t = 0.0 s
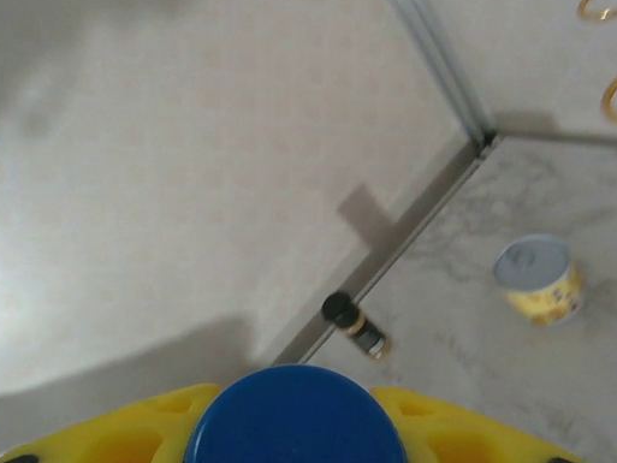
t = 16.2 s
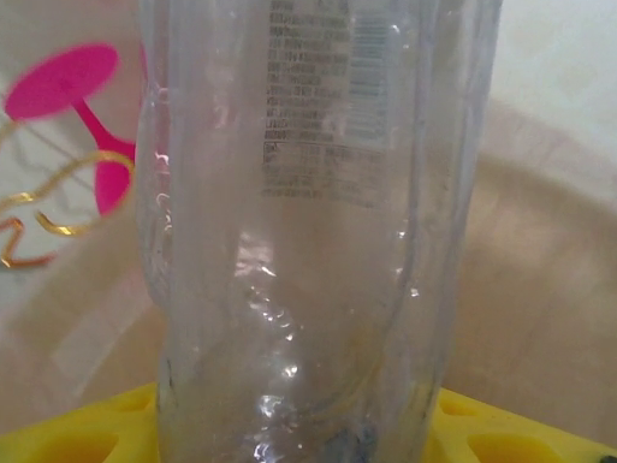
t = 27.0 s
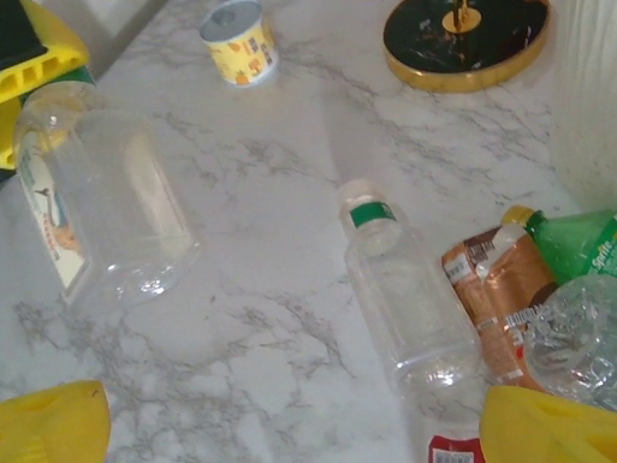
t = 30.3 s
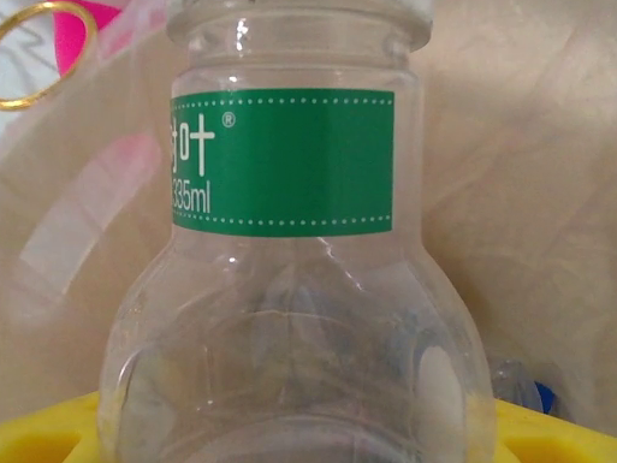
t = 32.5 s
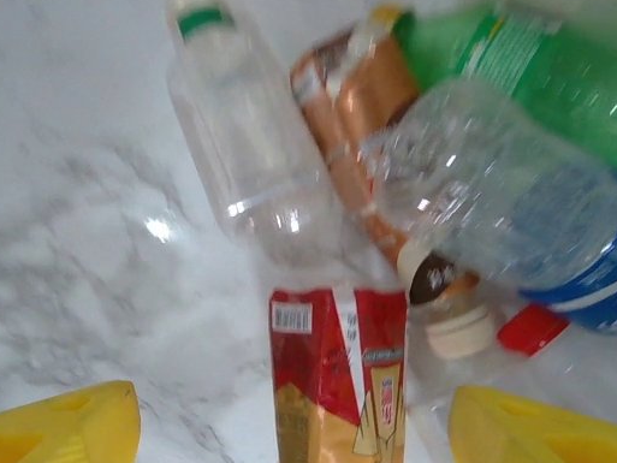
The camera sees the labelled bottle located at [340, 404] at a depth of 0.192 metres.
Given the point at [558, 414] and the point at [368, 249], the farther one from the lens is the point at [368, 249].
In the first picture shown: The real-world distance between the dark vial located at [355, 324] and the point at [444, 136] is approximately 0.398 metres.
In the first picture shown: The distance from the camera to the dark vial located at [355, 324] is 0.558 metres.
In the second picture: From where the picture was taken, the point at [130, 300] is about 0.214 metres away.
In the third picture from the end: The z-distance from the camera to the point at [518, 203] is 0.368 metres.
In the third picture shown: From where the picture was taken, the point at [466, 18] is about 0.460 metres away.
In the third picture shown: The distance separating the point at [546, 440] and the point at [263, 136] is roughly 0.442 metres.
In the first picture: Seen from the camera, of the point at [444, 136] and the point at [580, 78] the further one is the point at [444, 136].
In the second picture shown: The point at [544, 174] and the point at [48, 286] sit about 0.197 metres from each other.
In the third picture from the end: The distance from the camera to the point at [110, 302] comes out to 0.211 metres.
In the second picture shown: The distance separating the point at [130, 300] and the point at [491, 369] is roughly 0.212 metres.
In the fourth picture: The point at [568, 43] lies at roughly 0.151 metres from the camera.
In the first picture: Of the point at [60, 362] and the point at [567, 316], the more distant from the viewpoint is the point at [60, 362].
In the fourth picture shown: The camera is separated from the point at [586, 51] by 0.149 metres.
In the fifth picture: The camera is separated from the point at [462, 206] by 0.166 metres.
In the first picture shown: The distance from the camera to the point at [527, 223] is 0.610 metres.
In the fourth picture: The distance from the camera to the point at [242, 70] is 0.080 metres.
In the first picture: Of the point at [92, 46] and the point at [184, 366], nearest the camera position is the point at [92, 46].
